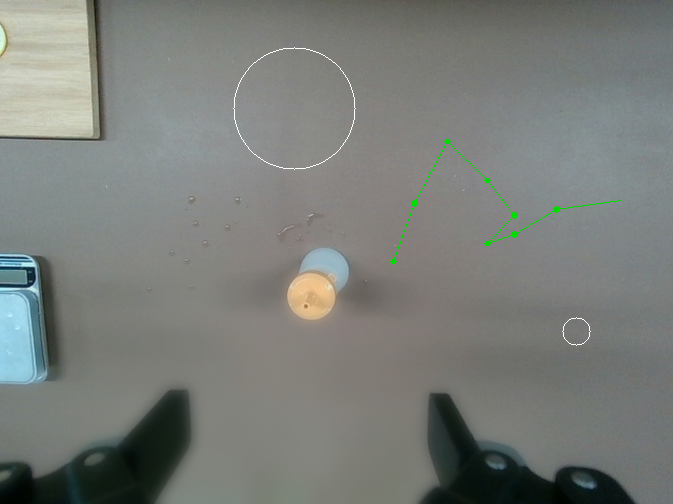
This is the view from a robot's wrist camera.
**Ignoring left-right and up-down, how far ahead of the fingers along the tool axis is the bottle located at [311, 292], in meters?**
0.273 metres

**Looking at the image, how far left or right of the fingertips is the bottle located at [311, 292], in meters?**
Left by 0.016 metres

